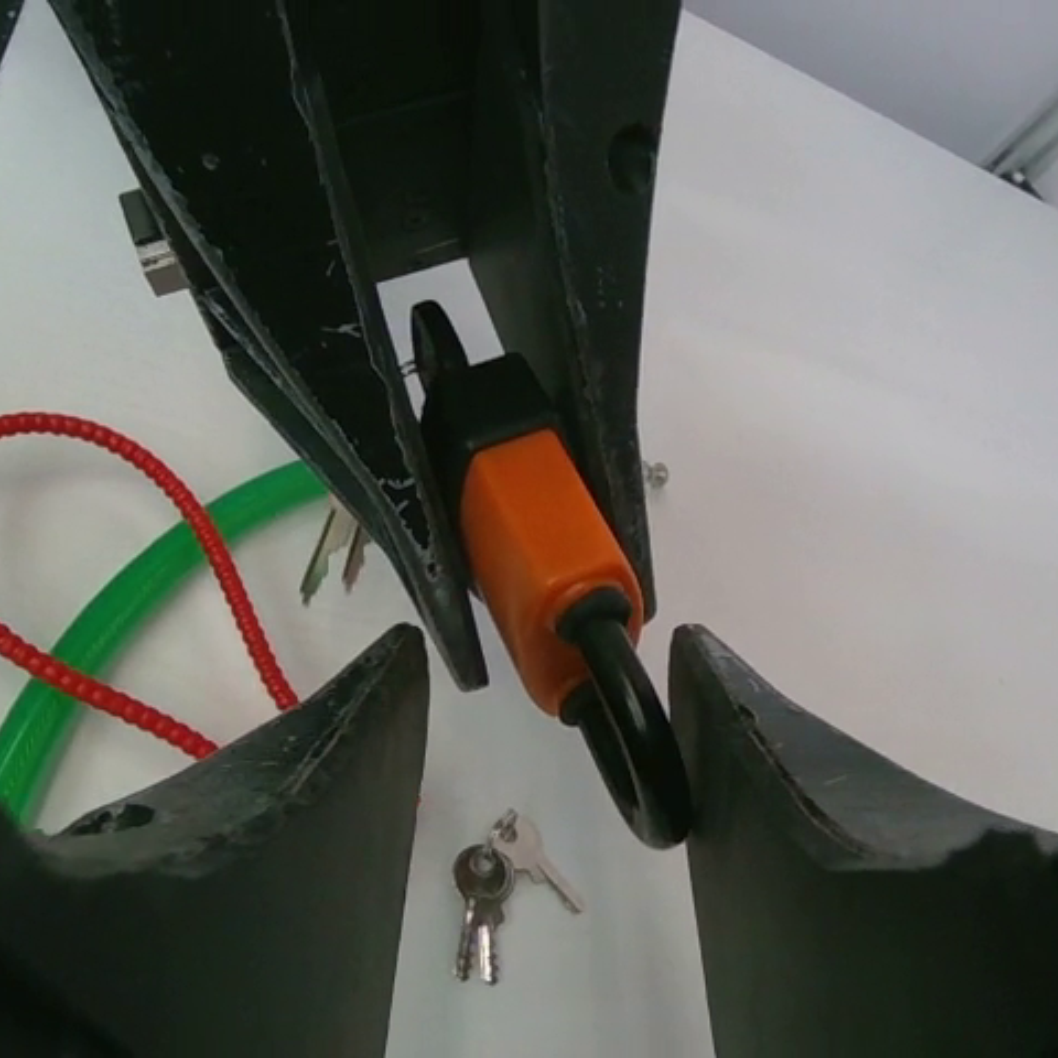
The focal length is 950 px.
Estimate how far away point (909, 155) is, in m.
0.652
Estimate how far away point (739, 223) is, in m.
0.489
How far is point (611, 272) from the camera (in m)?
0.133
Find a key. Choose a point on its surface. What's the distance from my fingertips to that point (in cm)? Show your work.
Where the fingertips would meet: at (543, 644), depth: about 14.9 cm
Key: at (516, 836), depth: about 25.5 cm
Forward = object depth - fingertip depth = 25.5 - 14.9 = 10.6 cm
Right of the fingertips: about -0.8 cm
Down from the fingertips: about 6.4 cm
Total distance = sqrt(forward^2 + right^2 + down^2) = sqrt(10.6^2 + (-0.8)^2 + 6.4^2) = 12.4 cm
